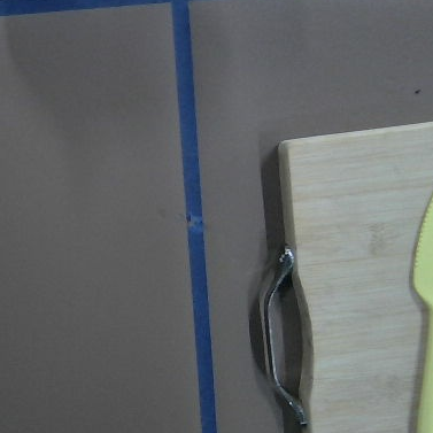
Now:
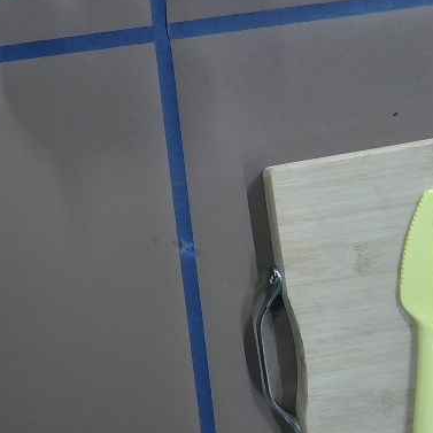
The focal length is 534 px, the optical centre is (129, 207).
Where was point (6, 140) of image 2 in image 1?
[8, 100]
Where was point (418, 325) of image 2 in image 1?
[430, 310]
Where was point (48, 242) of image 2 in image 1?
[50, 211]
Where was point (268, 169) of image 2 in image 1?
[284, 142]
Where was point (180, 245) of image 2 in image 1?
[189, 219]
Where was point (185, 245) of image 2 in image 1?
[193, 219]
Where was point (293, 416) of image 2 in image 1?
[296, 399]
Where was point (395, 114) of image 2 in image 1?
[418, 91]
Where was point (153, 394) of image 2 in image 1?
[153, 373]
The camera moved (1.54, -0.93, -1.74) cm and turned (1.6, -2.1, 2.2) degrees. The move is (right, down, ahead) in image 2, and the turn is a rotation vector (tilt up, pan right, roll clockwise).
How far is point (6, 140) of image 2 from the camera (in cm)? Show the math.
In image 1: (8, 100)
Lens distortion: small
Corrected for the turn = (8, 100) rotated by (-1.6, 2.1, -2.2) degrees = (25, 120)
Disparity in y = 120 - 140 = -20 px
Pixels from centre = 120 - 207 = -87 px
Depth = (focal length * move down - pixels from centre * move ahead) / disparity = (534 * (-0.93) - (-87) * (-1.74)) / (-20) = (-496.62 - 151.38) / (-20) = -648 / (-20) = 32.4 cm
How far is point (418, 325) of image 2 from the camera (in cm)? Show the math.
In image 1: (430, 310)
Lens distortion: small
Corrected for the turn = (430, 310) rotated by (-1.6, 2.1, -2.2) degrees = (462, 316)
Disparity in x = 462 - 418 = 44 px
Pixels from centre = 462 - 129 = 333 px
Depth = (focal length * move right - pixels from centre * move ahead) / disparity = (534 * 1.54 - 333 * (-1.74)) / 44 = (822.36 - (-579.42)) / 44 = 1401.78 / 44 = 31.9 cm
